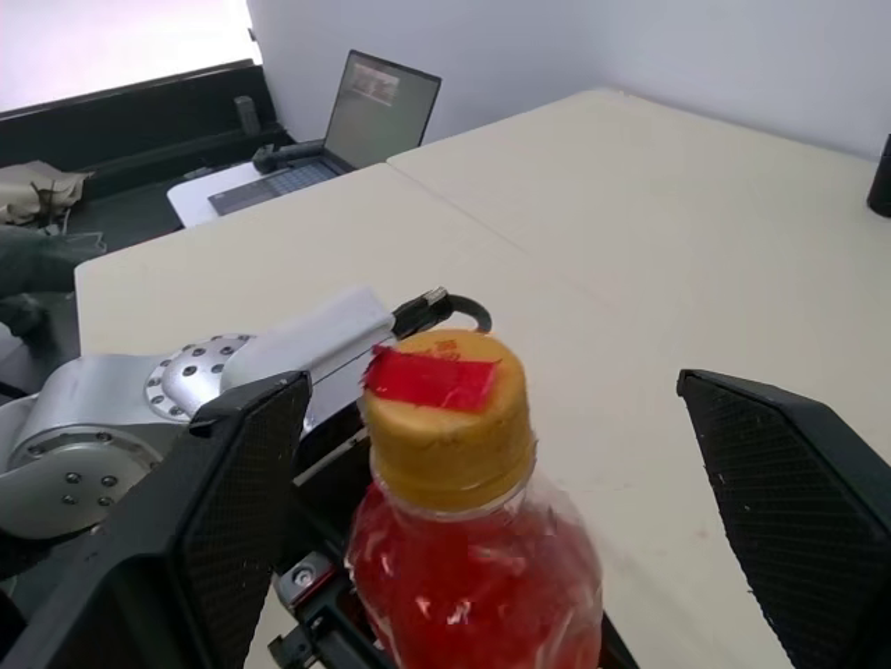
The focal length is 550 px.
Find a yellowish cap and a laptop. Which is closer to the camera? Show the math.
Yellowish cap: pixel (440, 459), depth ≈ 8.5 cm
Laptop: pixel (384, 101), depth ≈ 103.6 cm
Compare the depths: 8.5 < 103.6
Closer: yellowish cap
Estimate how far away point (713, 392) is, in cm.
9.2
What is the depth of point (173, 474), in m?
0.066
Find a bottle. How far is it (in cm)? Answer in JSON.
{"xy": [471, 558], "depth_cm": 9.8}
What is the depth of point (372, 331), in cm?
15.2
